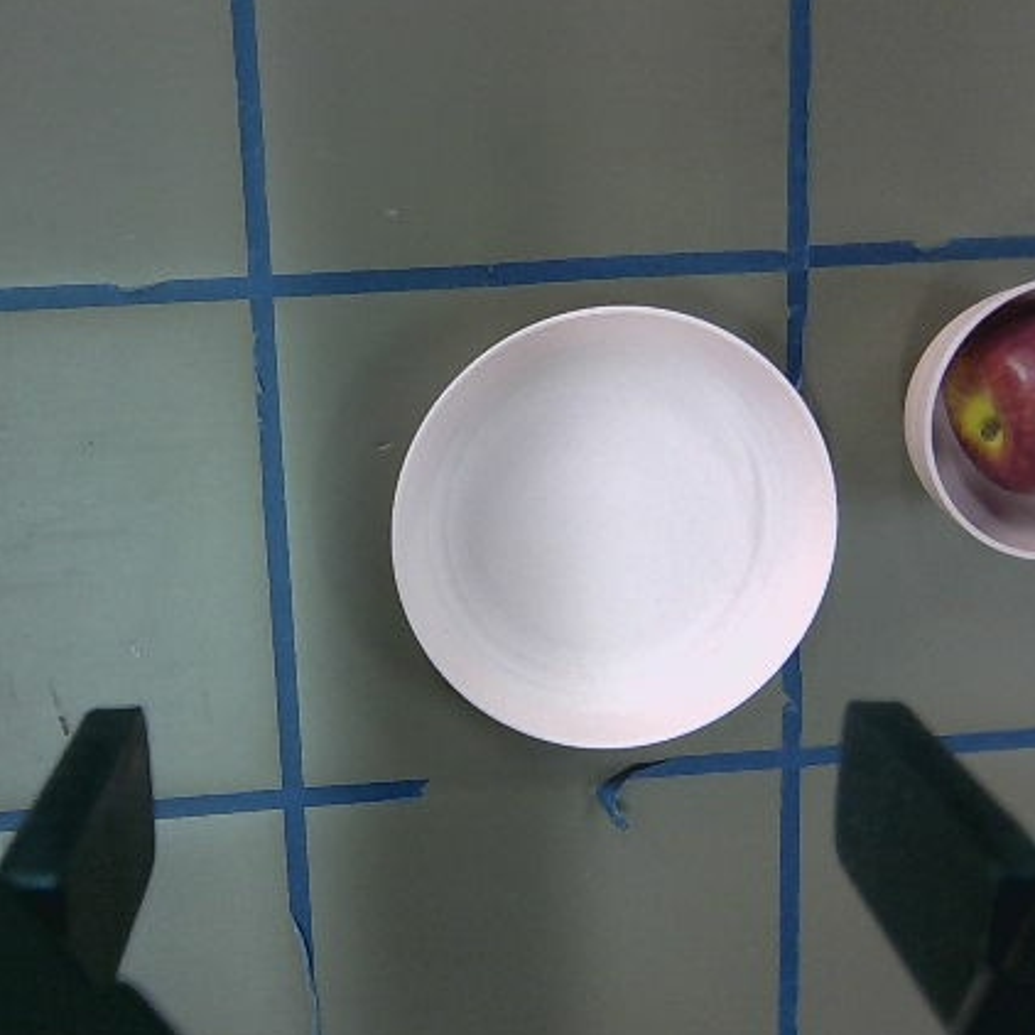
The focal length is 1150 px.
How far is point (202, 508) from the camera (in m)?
0.513
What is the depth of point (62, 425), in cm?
50.2
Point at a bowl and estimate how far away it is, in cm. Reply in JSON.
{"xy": [616, 511], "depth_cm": 52.4}
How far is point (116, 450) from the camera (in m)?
0.506
